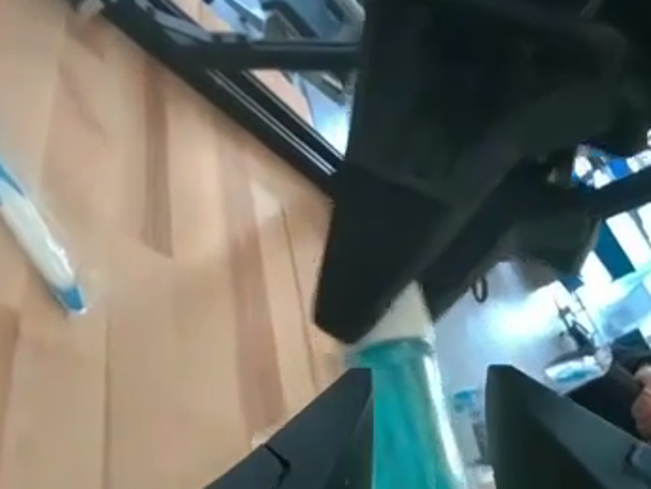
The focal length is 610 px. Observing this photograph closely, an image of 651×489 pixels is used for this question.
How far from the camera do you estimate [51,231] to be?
0.32m

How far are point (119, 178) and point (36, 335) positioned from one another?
140 mm

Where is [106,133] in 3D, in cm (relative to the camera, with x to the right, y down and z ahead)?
(-14.0, -7.1, 41.1)

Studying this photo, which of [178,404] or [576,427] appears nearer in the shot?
[576,427]

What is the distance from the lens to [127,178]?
0.40 metres

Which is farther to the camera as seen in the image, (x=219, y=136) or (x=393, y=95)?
(x=219, y=136)

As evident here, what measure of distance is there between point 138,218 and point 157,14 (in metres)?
0.21

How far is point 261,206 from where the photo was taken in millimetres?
531

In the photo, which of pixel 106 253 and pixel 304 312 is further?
pixel 304 312

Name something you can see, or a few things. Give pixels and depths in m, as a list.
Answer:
- tube [412, 450]: 0.118 m

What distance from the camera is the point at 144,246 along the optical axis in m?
0.38

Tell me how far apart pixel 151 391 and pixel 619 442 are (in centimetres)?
27.9

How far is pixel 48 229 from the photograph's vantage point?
1.060 feet

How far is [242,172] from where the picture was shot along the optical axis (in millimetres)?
535

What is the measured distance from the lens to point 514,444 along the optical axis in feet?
0.28

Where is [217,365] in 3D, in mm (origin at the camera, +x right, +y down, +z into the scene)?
(-63, 72, 368)

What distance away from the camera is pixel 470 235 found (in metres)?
0.17

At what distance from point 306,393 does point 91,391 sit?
172 mm
